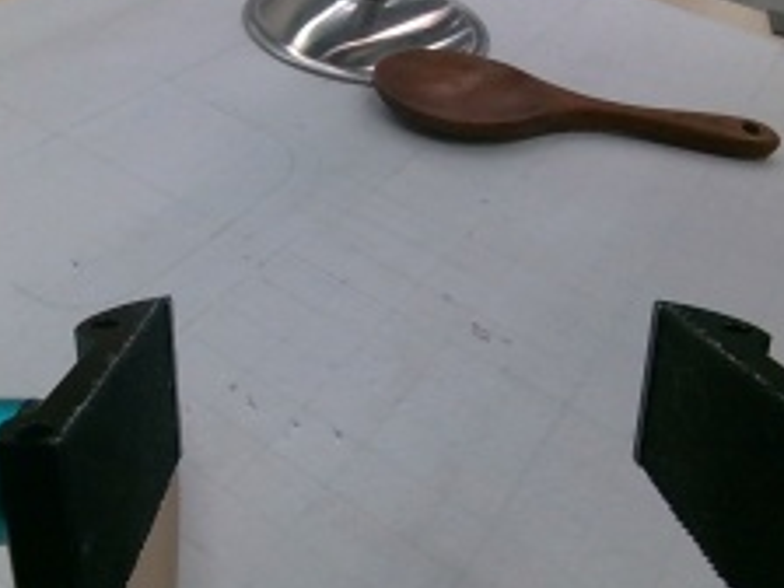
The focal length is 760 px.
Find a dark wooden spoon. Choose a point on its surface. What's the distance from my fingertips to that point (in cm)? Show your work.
Where the fingertips would meet: at (400, 364), depth ≈ 11.4 cm
Dark wooden spoon: at (456, 96), depth ≈ 38.8 cm
Ahead = object depth − fingertip depth = 38.8 − 11.4 = 27.4 cm
Right of the fingertips ≈ 5.2 cm
Down from the fingertips ≈ -11.9 cm
Straight-line distance = √(ahead² + right² + down²) = √(27.4² + 5.2² + (-11.9)²) = 30.3 cm
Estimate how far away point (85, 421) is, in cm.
7.5
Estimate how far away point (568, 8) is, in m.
0.517
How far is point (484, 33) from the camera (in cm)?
46.2
